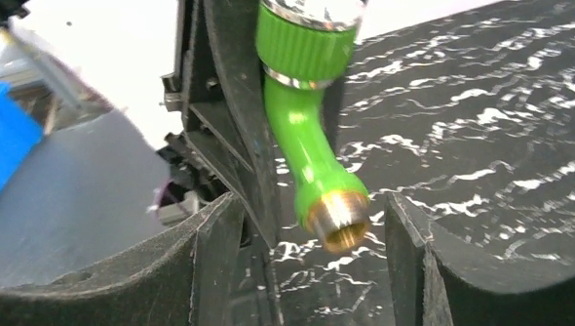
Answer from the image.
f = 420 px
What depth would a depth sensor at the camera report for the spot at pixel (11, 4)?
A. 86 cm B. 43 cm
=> B
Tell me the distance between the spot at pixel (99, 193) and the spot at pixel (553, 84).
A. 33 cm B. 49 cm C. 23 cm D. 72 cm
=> D
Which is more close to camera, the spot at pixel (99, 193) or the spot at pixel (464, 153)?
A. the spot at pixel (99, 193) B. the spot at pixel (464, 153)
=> B
